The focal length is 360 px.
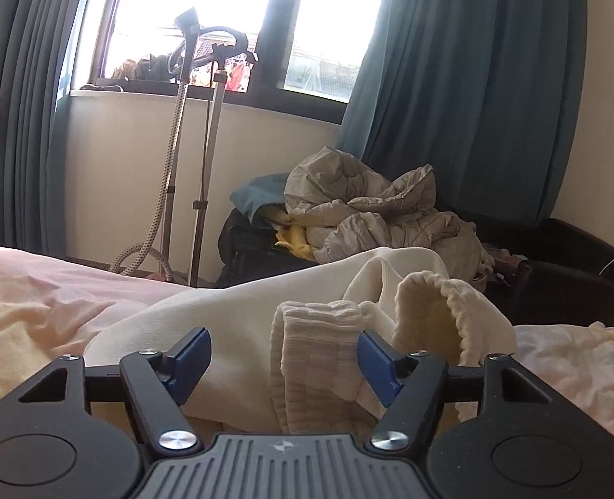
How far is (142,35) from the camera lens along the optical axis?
135.7 centimetres

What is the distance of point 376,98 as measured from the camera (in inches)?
49.31

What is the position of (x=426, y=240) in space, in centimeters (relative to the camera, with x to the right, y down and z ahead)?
(34.9, -2.5, 102.1)

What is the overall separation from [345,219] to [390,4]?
923mm

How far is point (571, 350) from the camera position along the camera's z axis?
457 millimetres

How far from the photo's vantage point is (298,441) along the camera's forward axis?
62mm

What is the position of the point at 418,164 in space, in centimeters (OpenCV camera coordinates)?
(46.9, -35.2, 143.7)

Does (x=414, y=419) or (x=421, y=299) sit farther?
(x=421, y=299)

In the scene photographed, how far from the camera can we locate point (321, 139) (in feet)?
4.70

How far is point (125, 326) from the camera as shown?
0.578 feet

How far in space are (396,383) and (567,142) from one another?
2028 millimetres

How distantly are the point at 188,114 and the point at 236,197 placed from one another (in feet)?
1.33

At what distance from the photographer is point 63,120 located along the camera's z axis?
1202 millimetres

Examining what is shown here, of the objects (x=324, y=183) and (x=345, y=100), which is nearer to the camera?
(x=324, y=183)

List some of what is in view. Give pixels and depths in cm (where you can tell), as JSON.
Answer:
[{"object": "cream garment", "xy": [249, 313], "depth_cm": 21.8}, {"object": "garment steamer stand", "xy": [212, 138], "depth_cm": 103.4}, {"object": "black seat", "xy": [567, 265]}]

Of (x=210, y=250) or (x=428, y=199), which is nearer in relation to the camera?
(x=428, y=199)

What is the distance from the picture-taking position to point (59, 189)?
129.3 cm

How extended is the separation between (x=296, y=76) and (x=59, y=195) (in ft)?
3.85
